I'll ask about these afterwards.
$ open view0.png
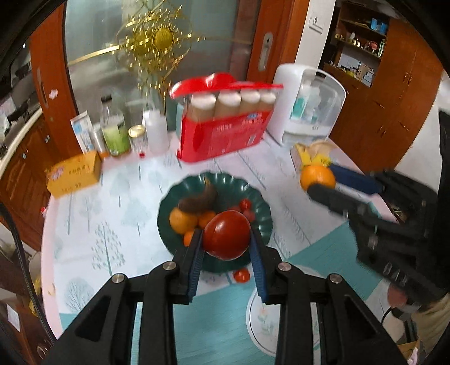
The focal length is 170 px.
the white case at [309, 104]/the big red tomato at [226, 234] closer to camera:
the big red tomato
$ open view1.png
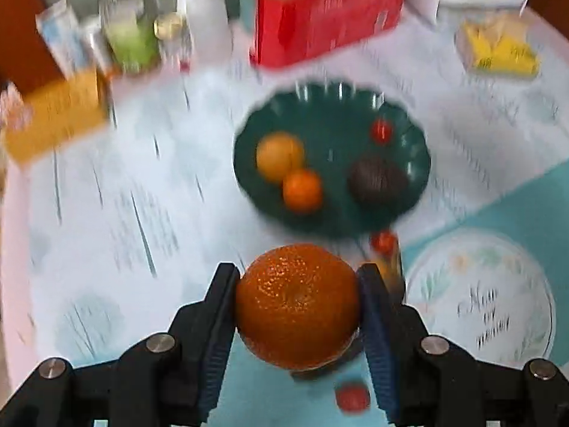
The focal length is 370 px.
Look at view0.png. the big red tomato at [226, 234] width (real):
33 mm
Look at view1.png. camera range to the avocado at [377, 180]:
382 mm
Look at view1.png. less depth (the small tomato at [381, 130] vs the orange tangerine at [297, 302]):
the orange tangerine
